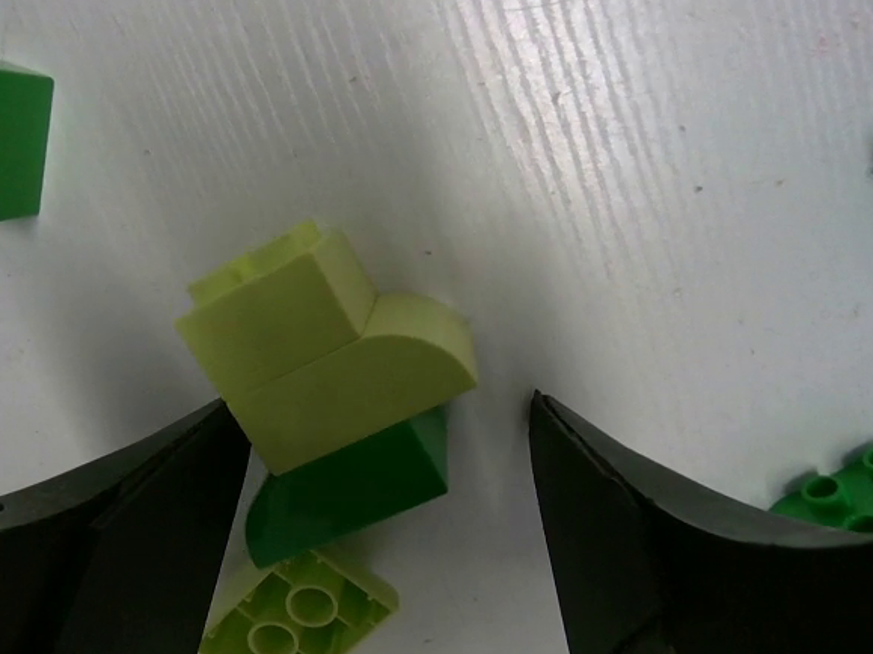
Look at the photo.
How long is the yellow-green brick at pixel x=294, y=299 physically?
Answer:
4.1 cm
